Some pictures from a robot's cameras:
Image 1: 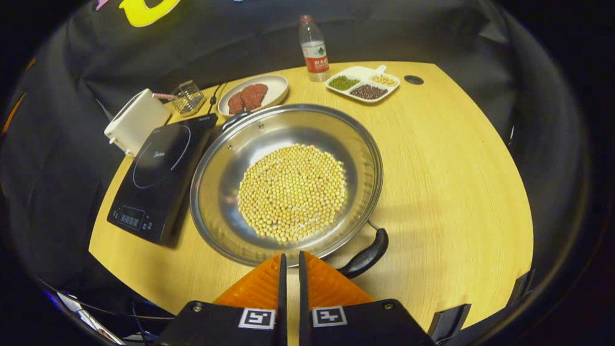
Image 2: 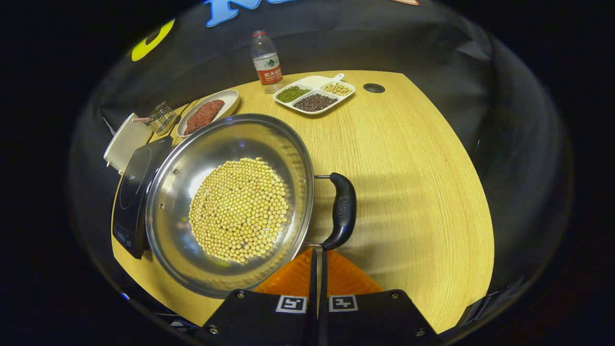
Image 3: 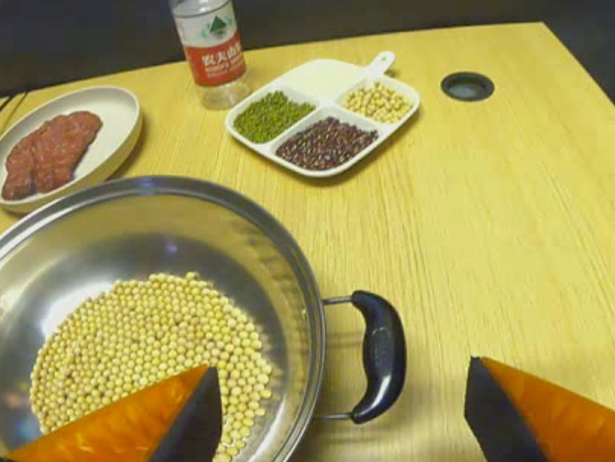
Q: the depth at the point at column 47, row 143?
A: approximately 18.7 inches
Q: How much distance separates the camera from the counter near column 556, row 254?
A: approximately 12.1 inches
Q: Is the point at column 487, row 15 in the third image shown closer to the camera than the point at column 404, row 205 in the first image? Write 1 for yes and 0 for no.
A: 0
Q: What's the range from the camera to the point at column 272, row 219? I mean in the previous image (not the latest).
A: approximately 7.8 inches
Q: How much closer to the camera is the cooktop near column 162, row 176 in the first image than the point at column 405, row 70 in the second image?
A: 2.4 inches
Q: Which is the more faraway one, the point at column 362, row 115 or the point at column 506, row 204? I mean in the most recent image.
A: the point at column 362, row 115
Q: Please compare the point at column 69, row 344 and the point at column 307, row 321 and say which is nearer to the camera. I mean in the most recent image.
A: the point at column 307, row 321
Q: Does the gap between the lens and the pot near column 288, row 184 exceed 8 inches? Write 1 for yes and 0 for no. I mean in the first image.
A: 1
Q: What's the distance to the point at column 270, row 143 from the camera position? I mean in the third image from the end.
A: approximately 12.9 inches
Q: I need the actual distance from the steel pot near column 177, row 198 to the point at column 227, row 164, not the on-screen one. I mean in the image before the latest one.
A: approximately 4.7 inches
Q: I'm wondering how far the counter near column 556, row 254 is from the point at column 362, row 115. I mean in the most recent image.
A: approximately 8.9 inches
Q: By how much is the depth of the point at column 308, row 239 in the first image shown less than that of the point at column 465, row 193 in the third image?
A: 5.0 inches
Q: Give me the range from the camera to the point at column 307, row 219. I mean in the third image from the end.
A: approximately 10.0 inches
